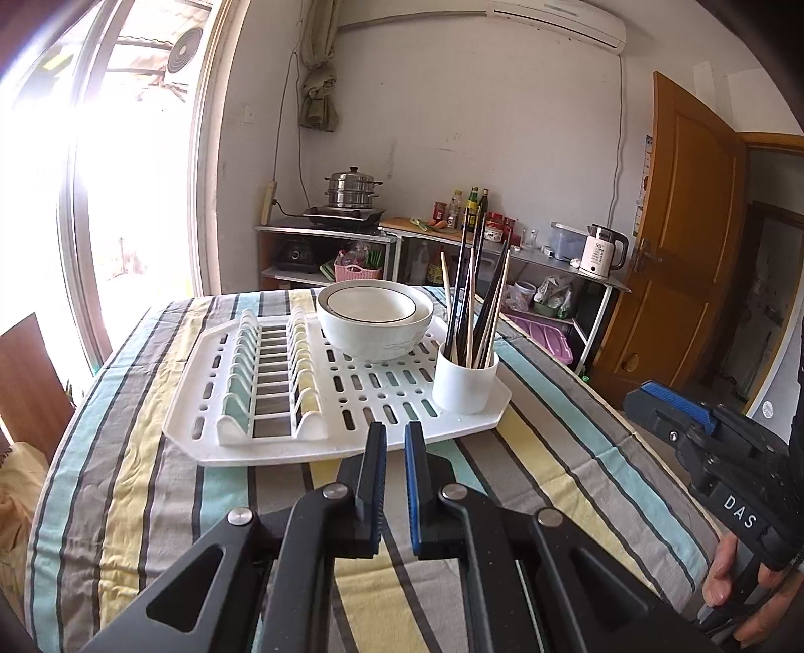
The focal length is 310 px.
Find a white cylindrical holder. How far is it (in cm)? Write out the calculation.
Pixel: (462, 391)
Edges: (434, 376), (492, 385)
Size in the image = sqrt((492 - 434)^2 + (385 - 376)^2) = 59 px
Actual size: about 6.5 cm
Distance from the camera = focal length * actual size / size in the image = 310 * 6.5 / 59 = 34.2 cm
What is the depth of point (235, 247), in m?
1.282
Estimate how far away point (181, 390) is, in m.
0.296
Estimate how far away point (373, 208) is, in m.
1.466
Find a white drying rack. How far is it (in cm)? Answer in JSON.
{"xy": [264, 393], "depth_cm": 33.0}
